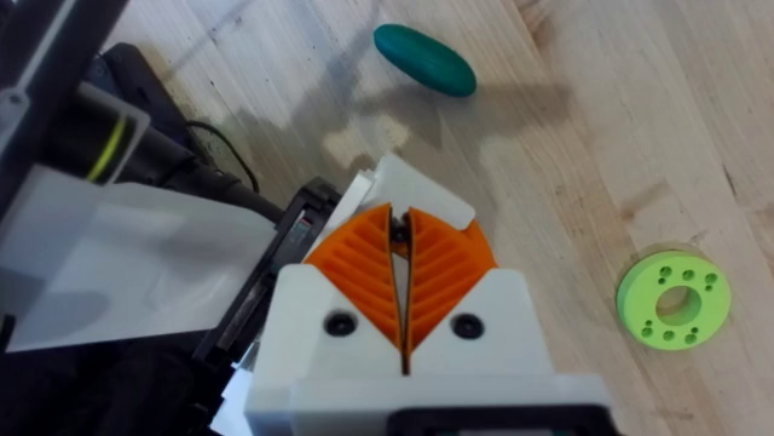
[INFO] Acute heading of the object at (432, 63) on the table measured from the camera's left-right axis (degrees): 25°
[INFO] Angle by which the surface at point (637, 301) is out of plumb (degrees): 87°
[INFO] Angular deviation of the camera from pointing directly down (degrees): 15°
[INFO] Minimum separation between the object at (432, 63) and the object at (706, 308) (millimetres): 205 mm
